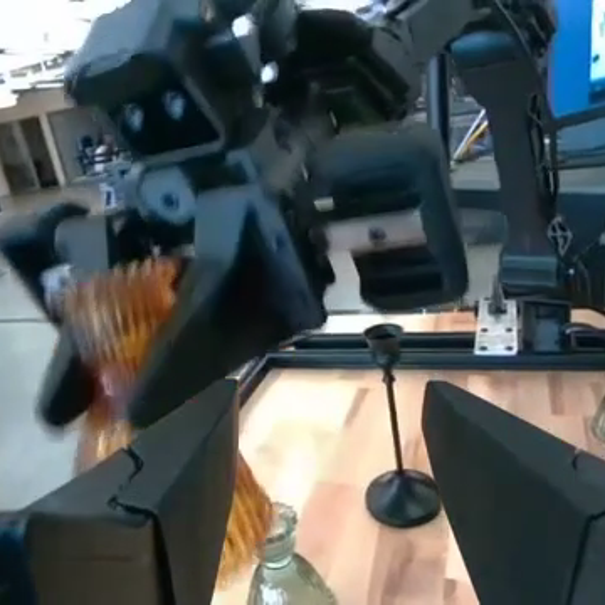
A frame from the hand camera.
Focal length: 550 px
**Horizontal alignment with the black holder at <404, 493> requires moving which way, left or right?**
Hmm, right.

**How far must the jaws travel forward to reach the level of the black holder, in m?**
0.298 metres ahead.

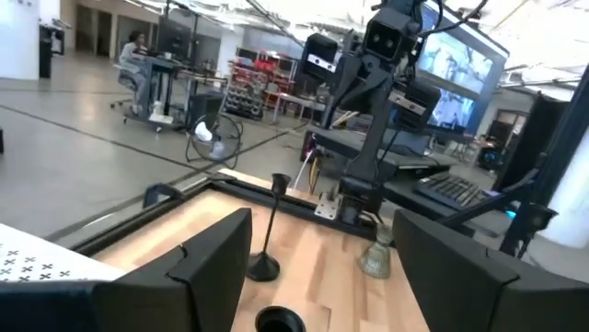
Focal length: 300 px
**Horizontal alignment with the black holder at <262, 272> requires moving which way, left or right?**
Hmm, left.

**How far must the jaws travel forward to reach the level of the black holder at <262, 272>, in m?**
0.302 metres ahead.

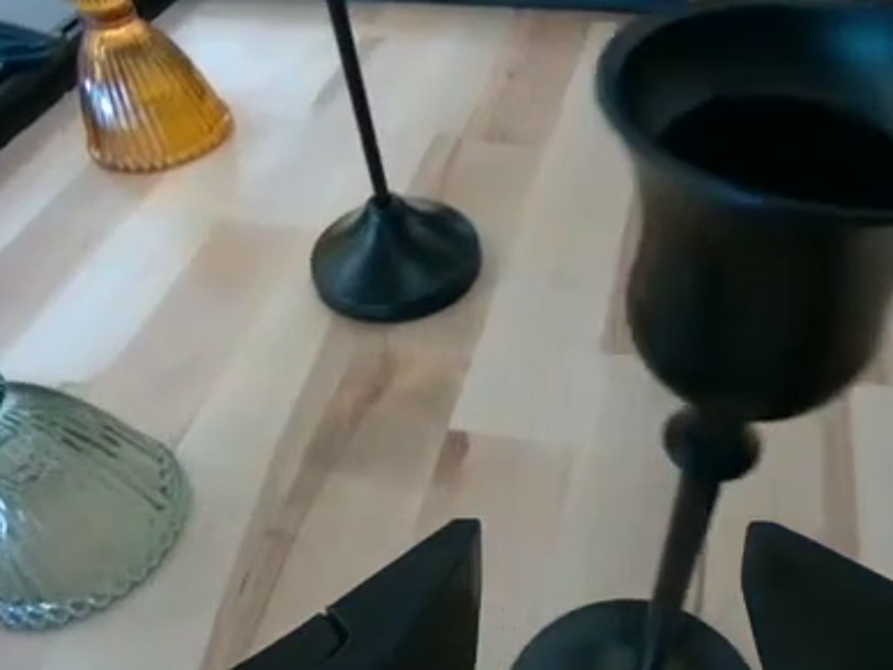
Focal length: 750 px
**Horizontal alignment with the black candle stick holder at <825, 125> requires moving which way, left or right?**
Hmm, right.

